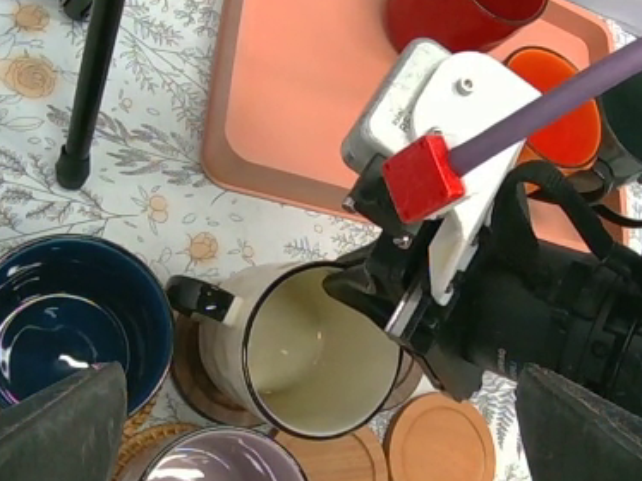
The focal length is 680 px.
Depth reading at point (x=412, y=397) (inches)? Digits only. 18.2
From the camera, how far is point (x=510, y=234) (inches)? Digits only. 9.9
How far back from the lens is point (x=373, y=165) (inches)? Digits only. 7.9
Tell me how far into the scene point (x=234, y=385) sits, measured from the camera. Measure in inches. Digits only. 13.0
